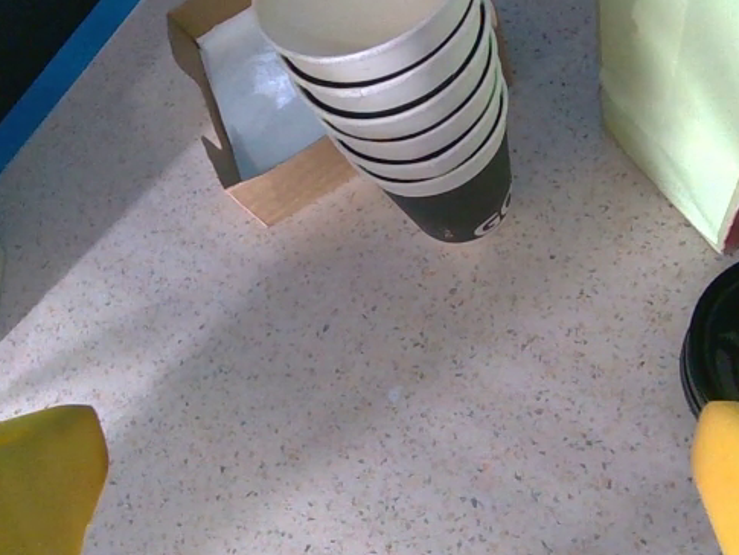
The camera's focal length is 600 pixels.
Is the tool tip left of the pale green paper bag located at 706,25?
yes
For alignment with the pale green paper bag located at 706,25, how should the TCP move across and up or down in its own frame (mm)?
right: 117 millimetres, up: 38 millimetres
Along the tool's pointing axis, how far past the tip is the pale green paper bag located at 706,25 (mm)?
161 millimetres
